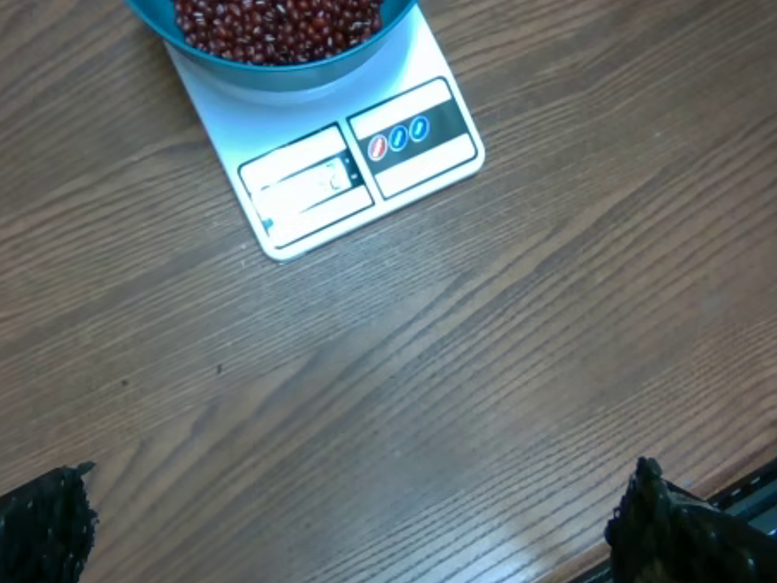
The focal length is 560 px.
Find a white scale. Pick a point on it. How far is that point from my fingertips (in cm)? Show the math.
Where the fingertips would meet: at (358, 502), depth ≈ 9.5 cm
White scale: at (337, 150), depth ≈ 34.0 cm
Forward = object depth − fingertip depth = 34.0 − 9.5 = 24.5 cm
Right of the fingertips ≈ -1.5 cm
Down from the fingertips ≈ -12.7 cm
Distance = √(forward² + right² + down²) = √(24.5² + (-1.5)² + (-12.7)²) = 27.6 cm
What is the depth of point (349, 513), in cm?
34.5
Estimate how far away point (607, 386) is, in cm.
36.1
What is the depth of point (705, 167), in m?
0.376
